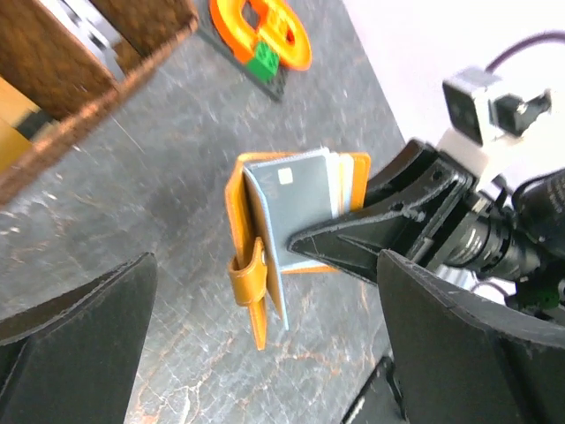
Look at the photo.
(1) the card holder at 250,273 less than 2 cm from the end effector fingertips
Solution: No.
